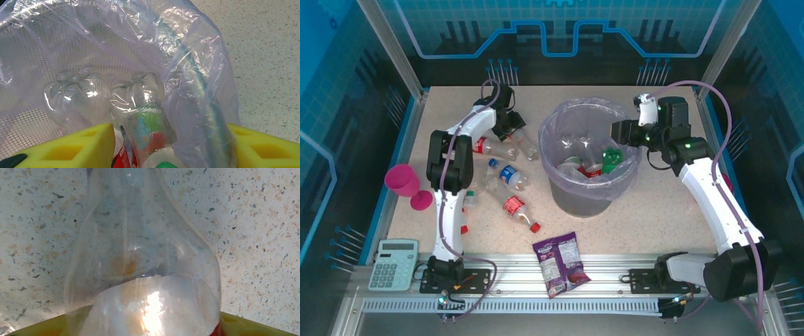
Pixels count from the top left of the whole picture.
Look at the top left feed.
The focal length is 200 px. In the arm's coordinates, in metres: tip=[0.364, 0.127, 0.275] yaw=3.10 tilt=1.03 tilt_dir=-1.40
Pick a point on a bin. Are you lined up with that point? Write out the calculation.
Bin: at (211, 89)
Where the gripper would land if lowered straight down: (221, 162)
Error right in the image ≈ 0.025 m, after correcting for the viewing angle (in raw pixels, the point is left of the landing spot)
Error up in the image ≈ 0.014 m
Image right, in the arm's axes = (cos(yaw), sin(yaw)) = (cos(3.10), sin(3.10)) = (-0.999, 0.042)
Image up, in the arm's axes = (-sin(yaw), cos(yaw)) = (-0.042, -0.999)
Move = error right × image right + error up × image up = 0.025 × (-0.999, 0.042) + 0.014 × (-0.042, -0.999) = (-0.026, -0.013) m
New position = tip + move = (0.364, 0.127) + (-0.026, -0.013) = (0.338, 0.114) m
Distance to move = √((-0.026)² + (-0.013)²) = 0.029 m
Lined up (within 0.02 m)? 0.029 ≥ 0.02, so no
